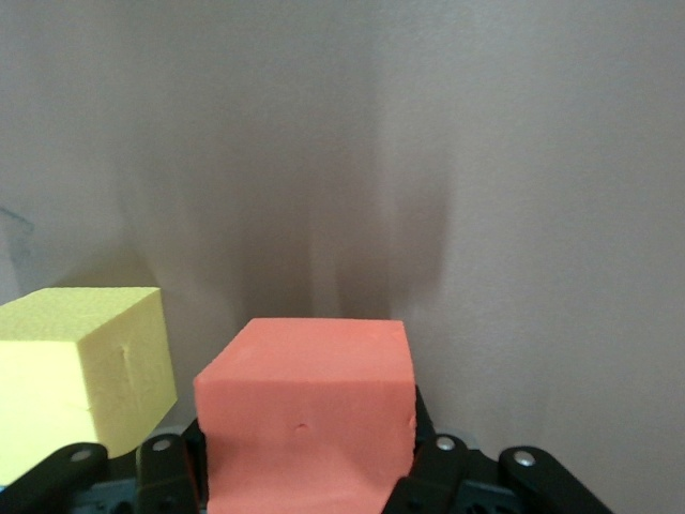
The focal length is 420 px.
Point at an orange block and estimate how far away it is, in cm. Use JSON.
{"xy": [305, 402], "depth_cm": 11.2}
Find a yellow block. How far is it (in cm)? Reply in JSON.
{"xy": [87, 374], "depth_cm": 14.8}
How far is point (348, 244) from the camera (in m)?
0.187
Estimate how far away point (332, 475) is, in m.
0.115
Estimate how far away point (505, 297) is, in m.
0.189
